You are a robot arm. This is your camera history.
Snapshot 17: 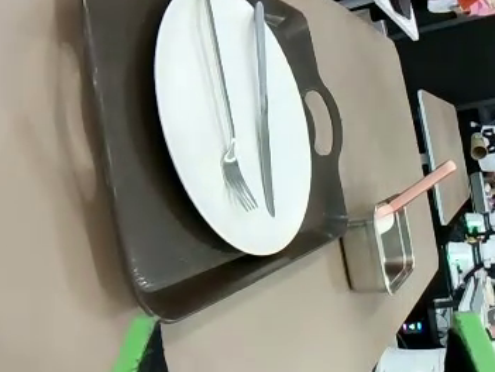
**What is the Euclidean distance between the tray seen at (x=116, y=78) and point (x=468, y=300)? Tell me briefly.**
Somewhere around 234 cm.

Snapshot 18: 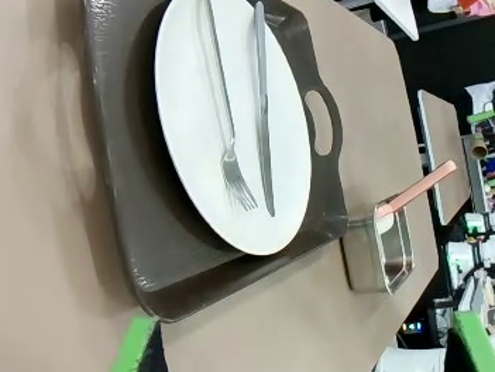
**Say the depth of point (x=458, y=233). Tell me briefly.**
Close to 240 cm.

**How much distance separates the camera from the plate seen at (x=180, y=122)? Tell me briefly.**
It's 39 cm away.

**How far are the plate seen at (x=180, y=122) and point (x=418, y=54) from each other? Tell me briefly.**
Straight line: 427 cm.

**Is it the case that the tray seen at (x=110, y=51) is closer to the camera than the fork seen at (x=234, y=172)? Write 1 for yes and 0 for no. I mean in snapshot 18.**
1

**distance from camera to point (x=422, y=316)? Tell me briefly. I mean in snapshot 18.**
It's roughly 311 cm from the lens.

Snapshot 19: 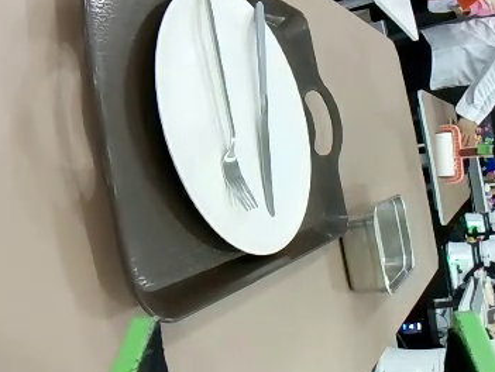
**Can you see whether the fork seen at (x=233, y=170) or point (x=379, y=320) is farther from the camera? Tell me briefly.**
Point (x=379, y=320), I'd say.

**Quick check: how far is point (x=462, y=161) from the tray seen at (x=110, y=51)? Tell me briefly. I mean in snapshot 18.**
Best guess: 292 cm.

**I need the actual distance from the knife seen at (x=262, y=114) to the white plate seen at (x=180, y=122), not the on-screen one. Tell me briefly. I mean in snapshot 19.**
Just about 14 cm.

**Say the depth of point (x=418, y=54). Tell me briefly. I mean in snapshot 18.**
Roughly 422 cm from the viewpoint.

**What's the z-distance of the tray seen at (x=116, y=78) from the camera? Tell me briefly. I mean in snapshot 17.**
35 cm.

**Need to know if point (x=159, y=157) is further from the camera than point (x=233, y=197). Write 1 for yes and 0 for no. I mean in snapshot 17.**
0

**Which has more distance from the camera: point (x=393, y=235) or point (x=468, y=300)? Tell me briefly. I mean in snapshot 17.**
Point (x=468, y=300) lies farther out.

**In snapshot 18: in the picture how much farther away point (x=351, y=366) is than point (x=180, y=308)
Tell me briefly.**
Something like 30 cm.

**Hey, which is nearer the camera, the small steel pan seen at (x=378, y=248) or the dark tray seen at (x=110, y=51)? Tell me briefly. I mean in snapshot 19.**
The dark tray is in front.

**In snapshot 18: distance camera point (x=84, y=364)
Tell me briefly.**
Around 29 cm.

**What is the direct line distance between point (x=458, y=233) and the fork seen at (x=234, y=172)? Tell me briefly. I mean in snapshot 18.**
Roughly 223 cm.

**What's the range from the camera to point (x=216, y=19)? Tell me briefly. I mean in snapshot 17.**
Looks like 45 cm.

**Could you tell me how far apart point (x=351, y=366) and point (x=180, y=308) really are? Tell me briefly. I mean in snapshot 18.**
About 38 cm.

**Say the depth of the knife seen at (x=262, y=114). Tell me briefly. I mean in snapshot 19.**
That's 51 cm.

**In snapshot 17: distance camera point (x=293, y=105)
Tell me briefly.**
56 cm or so.

